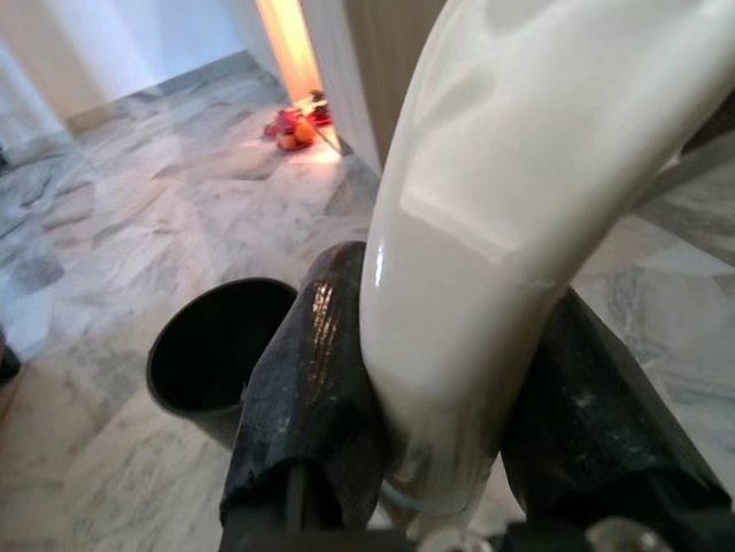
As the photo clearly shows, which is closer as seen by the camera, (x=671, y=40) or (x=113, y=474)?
(x=671, y=40)

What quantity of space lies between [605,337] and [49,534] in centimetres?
118.3

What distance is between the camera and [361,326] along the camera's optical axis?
2.49 inches

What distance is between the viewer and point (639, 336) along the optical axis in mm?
923

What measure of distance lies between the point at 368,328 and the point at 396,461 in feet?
0.075

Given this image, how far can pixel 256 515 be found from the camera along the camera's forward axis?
7.0cm

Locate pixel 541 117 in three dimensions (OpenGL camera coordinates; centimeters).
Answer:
(2.3, 2.0, -6.3)

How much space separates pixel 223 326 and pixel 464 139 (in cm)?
90.7

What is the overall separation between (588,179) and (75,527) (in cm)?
116.0

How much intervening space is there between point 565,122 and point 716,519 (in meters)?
0.090

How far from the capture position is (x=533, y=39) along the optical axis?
6.2 cm

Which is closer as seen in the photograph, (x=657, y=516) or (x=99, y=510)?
(x=657, y=516)

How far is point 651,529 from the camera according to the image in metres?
0.069

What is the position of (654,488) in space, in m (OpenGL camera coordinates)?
(0.043, -0.033, -0.069)

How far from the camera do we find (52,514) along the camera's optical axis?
3.066 ft

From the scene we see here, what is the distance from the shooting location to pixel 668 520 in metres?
0.069

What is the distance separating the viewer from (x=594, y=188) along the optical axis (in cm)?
6.2

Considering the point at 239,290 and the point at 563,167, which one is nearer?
the point at 563,167

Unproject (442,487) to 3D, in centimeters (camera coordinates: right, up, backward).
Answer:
(1.1, -3.4, -7.2)

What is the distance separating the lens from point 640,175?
62mm
